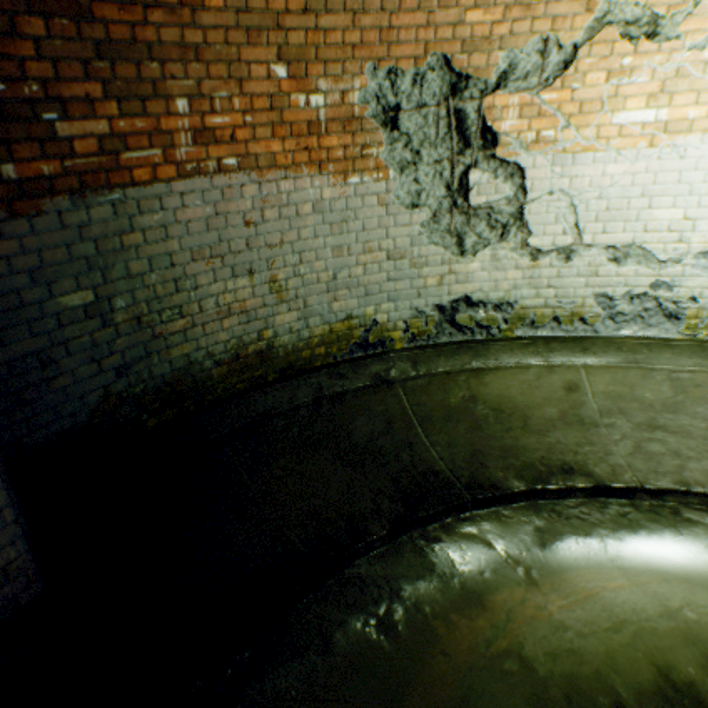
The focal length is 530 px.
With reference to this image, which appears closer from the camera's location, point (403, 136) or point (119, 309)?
point (119, 309)

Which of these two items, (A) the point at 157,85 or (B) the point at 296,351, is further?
(B) the point at 296,351

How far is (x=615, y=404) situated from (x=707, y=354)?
910 mm

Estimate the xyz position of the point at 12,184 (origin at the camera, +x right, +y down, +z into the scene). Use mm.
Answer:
(-1820, -891, 2800)

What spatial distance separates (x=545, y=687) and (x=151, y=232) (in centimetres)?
348

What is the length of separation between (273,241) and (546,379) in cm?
274

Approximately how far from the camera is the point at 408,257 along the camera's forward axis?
4729 millimetres

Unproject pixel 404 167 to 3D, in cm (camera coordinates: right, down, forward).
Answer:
(39, -147, 444)

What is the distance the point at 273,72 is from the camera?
3.73 meters

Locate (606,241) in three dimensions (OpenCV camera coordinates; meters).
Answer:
(2.13, -0.93, 4.76)

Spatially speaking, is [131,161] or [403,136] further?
[403,136]

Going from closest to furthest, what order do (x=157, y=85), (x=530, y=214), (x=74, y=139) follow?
1. (x=74, y=139)
2. (x=157, y=85)
3. (x=530, y=214)

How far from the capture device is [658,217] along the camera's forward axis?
4.63 meters

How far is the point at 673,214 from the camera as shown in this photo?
15.1 ft

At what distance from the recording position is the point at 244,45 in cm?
355

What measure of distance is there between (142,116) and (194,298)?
1.19 m

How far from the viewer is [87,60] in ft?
9.75

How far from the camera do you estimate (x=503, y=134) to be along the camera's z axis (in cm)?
447

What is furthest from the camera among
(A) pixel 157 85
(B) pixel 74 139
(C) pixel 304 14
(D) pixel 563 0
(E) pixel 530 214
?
(E) pixel 530 214

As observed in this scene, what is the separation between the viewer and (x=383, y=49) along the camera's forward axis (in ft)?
13.2

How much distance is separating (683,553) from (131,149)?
429cm

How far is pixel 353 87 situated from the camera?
405 cm

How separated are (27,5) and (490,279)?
12.4 ft
